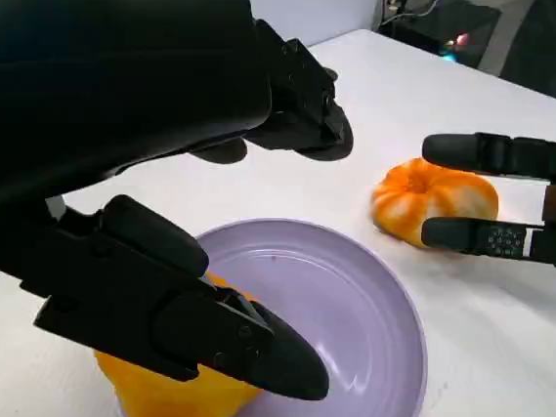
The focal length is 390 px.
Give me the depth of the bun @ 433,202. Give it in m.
Approx. 0.328 m.
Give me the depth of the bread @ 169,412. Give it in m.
Approx. 0.191 m.
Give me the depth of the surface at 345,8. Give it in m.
Approx. 0.650 m.
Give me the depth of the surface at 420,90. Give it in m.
Approx. 0.542 m.
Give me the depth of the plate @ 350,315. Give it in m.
Approx. 0.289 m.
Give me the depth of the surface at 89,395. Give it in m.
Approx. 0.252 m.
